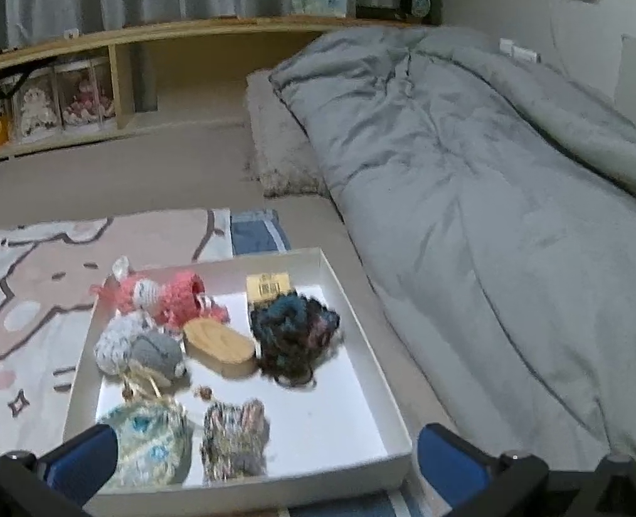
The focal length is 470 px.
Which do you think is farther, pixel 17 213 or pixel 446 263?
pixel 17 213

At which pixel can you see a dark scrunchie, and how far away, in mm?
[291, 335], 424 mm

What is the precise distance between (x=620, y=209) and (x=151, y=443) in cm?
56.0

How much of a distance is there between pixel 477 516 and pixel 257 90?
1.061 metres

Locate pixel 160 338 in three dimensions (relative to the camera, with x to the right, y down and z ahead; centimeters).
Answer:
(-14.4, 7.2, 40.5)

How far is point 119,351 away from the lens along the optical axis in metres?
0.413

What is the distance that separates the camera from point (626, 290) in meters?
0.344

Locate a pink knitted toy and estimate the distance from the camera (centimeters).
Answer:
(167, 293), 48.6 centimeters

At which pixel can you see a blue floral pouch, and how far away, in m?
[148,446], 0.322 m

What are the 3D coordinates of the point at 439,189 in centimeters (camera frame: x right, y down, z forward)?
(16.6, -9.5, 61.8)

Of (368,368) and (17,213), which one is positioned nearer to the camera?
(368,368)

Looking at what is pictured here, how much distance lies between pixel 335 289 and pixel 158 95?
1.139 meters

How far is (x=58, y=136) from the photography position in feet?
3.711

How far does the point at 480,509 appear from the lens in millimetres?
65

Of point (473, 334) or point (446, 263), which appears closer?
point (473, 334)

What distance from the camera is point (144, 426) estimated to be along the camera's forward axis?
13.73 inches

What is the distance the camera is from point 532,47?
3.253ft

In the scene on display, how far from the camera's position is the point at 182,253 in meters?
0.627

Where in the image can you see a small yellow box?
(269, 284)

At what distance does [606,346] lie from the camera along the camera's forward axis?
304 mm

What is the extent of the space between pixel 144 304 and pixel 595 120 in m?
0.772

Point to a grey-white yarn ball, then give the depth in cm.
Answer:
(116, 347), 41.5 cm

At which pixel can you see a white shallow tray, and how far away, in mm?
(361,341), 427 mm
